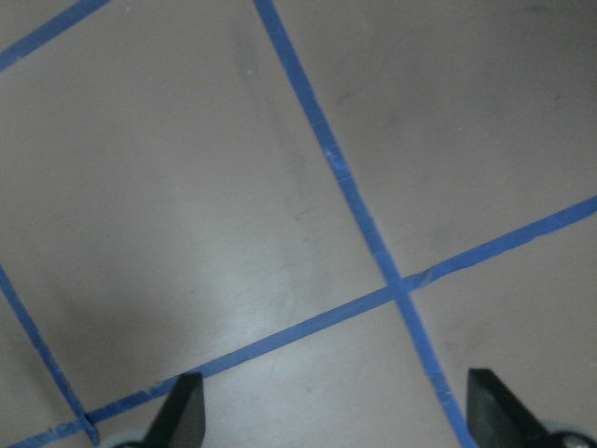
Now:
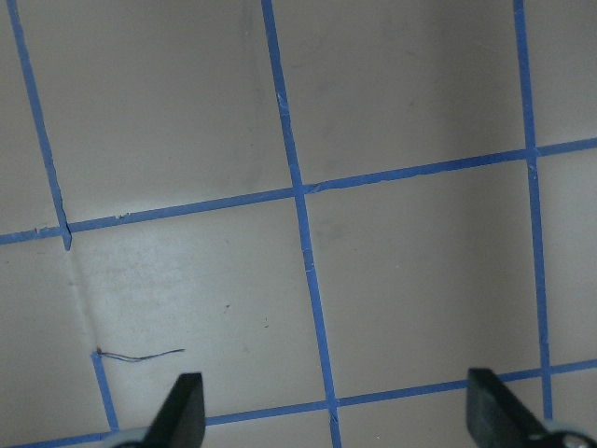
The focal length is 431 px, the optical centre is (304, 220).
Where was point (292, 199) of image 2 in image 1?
[392, 304]
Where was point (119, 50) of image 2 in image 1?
[75, 159]
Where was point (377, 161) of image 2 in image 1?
[518, 208]
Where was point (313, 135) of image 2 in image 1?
[400, 198]
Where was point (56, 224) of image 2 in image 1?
[72, 418]
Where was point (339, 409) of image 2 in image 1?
out of view
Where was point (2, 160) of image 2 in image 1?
out of view
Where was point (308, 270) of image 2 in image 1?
[446, 402]
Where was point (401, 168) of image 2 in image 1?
[564, 209]
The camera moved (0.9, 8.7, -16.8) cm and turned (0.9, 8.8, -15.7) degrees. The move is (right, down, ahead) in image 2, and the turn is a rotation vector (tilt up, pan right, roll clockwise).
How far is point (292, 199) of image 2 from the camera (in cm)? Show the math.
In image 1: (392, 304)
Lens distortion: small
Corrected for the turn = (392, 304) rotated by (-0.9, -8.8, 15.7) degrees = (299, 321)
Shift in y = 321 - 199 = 122 px
Pixels from centre = 321 - 220 = 101 px
Depth = (focal length * move down - pixels from centre * move ahead) / shift = (431 * 8.7 - 101 * (-16.8)) / 122 = (3749.7 - (-1696.8)) / 122 = 5446.5 / 122 = 44.6 cm
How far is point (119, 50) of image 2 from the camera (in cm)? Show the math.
In image 1: (75, 159)
Lens distortion: small
Corrected for the turn = (75, 159) rotated by (-0.9, -8.8, 15.7) degrees = (11, 85)
Shift in x = 11 - 119 = -108 px
Pixels from centre = 11 - 304 = -293 px
Depth = (focal length * move right - pixels from centre * move ahead) / shift = (431 * 0.9 - (-293) * (-16.8)) / (-108) = (387.9 - 4922.4) / (-108) = -4534.5 / (-108) = 42.0 cm
